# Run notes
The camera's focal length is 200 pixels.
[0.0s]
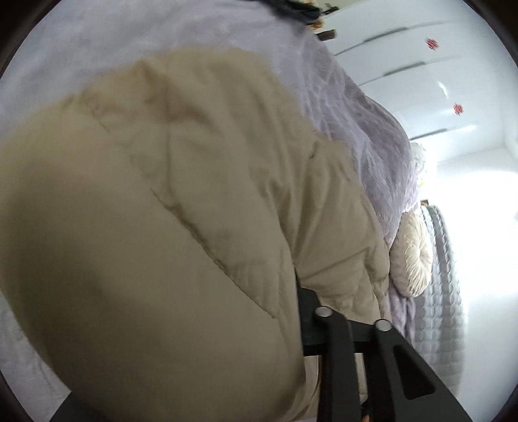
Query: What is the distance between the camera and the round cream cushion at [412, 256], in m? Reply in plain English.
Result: The round cream cushion at [412, 256] appears at a camera distance of 0.59 m.
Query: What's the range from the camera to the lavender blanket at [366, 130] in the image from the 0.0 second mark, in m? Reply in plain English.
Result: The range from the camera to the lavender blanket at [366, 130] in the image from the 0.0 second mark is 0.54 m.
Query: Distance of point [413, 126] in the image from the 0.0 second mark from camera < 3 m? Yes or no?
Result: yes
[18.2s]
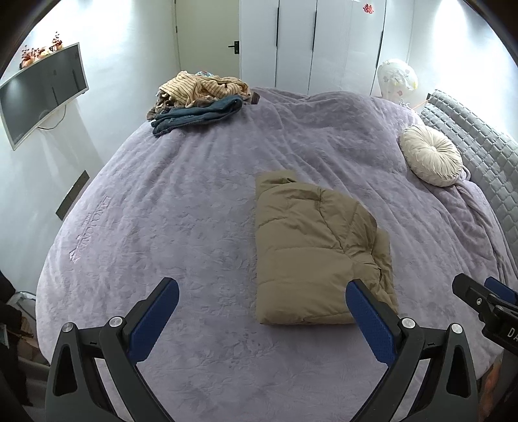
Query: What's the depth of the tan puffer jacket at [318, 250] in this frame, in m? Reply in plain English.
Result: The range from the camera to the tan puffer jacket at [318, 250] is 0.35 m.
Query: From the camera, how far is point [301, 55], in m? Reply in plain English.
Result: In this image, the depth of point [301, 55] is roughly 1.54 m.
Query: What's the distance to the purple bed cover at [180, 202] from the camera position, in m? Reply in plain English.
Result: The purple bed cover at [180, 202] is at a depth of 0.55 m.
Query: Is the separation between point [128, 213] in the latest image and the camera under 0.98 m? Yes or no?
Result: yes
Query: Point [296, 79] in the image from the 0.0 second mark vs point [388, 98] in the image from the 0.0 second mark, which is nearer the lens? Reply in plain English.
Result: For point [296, 79] in the image from the 0.0 second mark versus point [388, 98] in the image from the 0.0 second mark, closer to the camera is point [296, 79] in the image from the 0.0 second mark.
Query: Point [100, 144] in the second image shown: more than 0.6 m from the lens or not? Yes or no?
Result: yes
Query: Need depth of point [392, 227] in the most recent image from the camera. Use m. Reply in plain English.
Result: The range from the camera to point [392, 227] in the most recent image is 0.54 m.
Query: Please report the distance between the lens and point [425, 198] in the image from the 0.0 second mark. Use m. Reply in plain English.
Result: The depth of point [425, 198] in the image from the 0.0 second mark is 1.46 m.
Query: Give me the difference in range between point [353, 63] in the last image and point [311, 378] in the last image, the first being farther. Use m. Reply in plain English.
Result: The depth gap between point [311, 378] in the last image and the farther point [353, 63] in the last image is 1.20 m.
